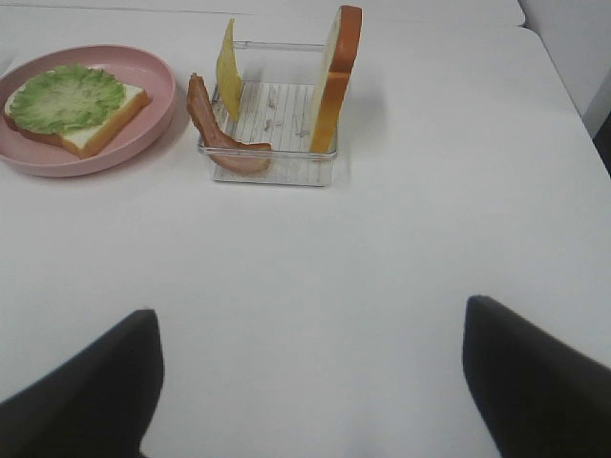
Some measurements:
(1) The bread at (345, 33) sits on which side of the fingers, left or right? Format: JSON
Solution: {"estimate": "right"}
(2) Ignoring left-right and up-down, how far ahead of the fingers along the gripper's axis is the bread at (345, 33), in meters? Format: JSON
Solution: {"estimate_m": 0.352}
